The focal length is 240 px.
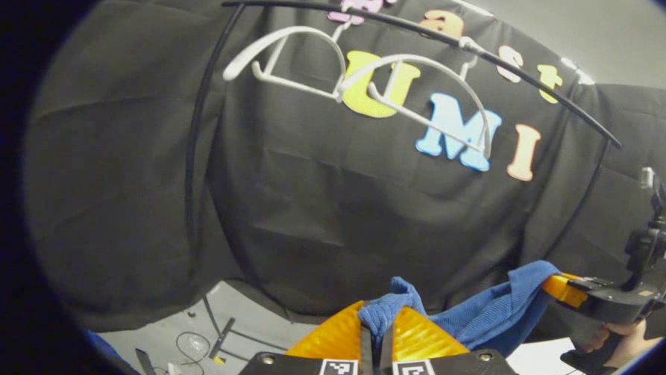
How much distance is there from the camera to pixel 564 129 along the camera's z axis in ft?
2.581

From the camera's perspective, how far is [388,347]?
0.085 metres

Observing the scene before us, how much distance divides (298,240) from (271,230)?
133 mm

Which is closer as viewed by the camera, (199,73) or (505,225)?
(199,73)

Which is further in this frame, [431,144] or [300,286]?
[300,286]

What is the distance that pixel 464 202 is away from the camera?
968 mm

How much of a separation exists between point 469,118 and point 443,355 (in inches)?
43.25

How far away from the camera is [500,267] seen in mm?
1079

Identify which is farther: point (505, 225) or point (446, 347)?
point (505, 225)

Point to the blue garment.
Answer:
[482, 320]

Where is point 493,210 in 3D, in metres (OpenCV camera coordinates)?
(0.779, 0.136, 0.972)

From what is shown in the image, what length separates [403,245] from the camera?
104.0cm

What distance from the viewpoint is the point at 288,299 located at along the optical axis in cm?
115.3

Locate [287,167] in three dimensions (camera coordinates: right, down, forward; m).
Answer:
(-0.192, -0.092, 0.981)

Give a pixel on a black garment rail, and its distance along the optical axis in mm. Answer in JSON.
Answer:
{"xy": [414, 27], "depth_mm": 269}

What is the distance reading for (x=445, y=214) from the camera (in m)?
0.986

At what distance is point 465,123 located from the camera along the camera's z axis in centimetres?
91.4

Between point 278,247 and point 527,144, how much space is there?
4.417 feet

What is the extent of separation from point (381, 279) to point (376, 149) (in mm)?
724

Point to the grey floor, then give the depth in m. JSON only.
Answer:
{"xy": [242, 325], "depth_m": 0.939}
